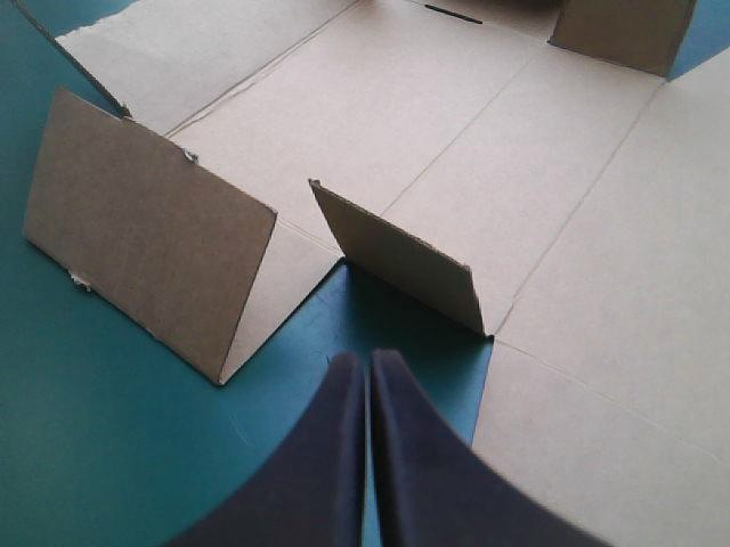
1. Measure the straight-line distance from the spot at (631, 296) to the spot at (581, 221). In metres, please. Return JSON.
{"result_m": 0.059}
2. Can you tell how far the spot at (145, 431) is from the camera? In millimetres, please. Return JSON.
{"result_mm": 288}
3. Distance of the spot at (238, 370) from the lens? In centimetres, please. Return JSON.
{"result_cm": 30.5}
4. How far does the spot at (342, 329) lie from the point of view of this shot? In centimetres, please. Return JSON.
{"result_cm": 31.8}
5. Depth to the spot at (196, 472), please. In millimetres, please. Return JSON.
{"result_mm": 273}
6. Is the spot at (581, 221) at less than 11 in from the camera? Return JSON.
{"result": false}
